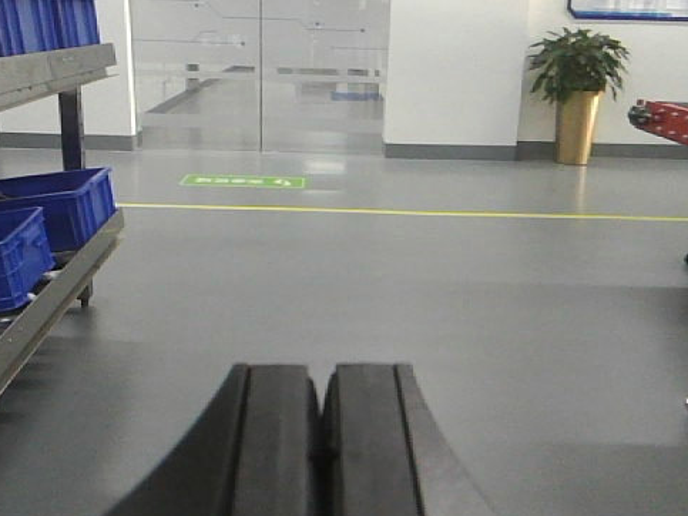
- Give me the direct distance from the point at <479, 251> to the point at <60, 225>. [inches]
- 71.4 inches.
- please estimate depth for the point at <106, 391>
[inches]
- 74.0 inches.
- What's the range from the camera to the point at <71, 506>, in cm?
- 146.5 centimeters.
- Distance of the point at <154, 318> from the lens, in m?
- 2.318 meters.
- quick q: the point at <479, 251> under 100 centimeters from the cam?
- No.
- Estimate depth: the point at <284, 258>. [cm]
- 291.8 centimeters.
